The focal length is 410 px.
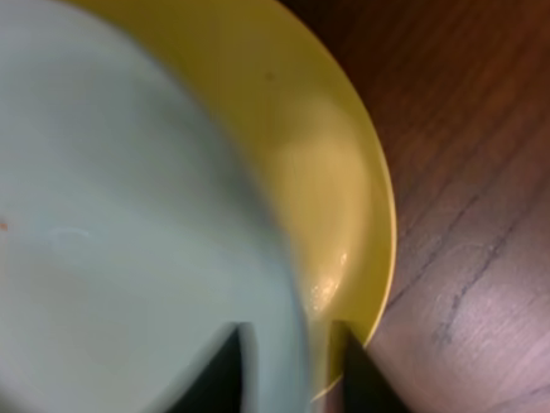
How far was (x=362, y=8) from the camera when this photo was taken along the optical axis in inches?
5.17

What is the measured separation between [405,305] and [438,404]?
48mm

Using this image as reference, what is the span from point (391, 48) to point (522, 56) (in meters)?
0.040

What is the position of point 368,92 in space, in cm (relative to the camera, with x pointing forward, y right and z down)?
(13.8, 3.2, -3.9)

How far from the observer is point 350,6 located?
132mm

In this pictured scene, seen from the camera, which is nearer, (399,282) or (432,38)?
(432,38)

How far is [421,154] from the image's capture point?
0.140m

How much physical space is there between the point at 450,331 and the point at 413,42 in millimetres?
108

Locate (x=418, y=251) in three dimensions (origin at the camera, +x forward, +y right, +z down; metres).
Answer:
(0.151, 0.054, 0.017)

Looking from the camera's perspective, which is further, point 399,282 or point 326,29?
point 399,282

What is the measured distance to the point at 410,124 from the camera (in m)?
0.138

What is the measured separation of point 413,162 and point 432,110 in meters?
0.018

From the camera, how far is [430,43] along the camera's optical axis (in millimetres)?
129

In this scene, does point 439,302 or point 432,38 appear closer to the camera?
point 432,38

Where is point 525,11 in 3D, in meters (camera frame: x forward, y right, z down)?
(0.120, 0.076, -0.059)

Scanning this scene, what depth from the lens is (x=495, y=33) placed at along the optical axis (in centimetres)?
12.4

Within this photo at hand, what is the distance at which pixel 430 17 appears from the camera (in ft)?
0.417

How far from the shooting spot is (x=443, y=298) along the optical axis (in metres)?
0.154

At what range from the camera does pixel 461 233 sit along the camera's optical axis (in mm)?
145

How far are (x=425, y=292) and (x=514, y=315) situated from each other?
33mm
